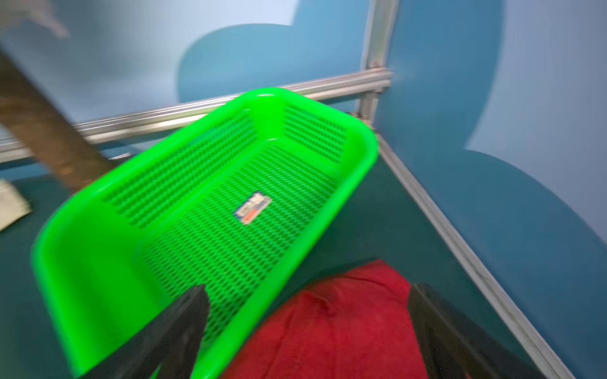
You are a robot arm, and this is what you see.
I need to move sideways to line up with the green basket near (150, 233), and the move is 0.230 metres to the left.
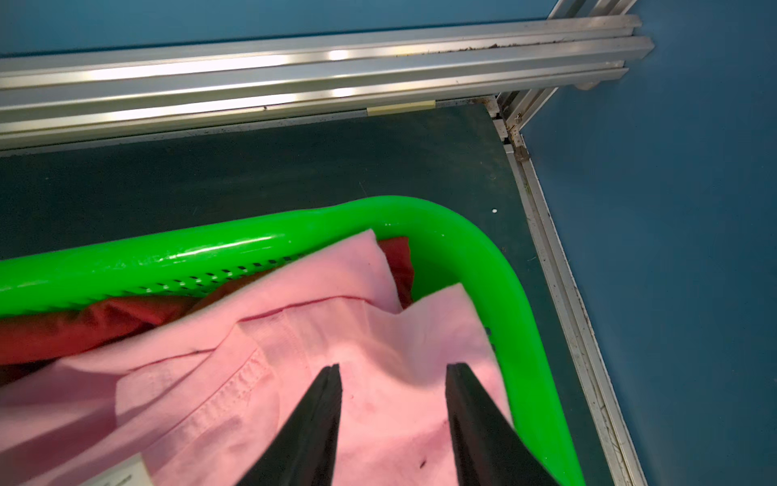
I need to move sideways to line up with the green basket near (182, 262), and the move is 0.106 metres to the left.
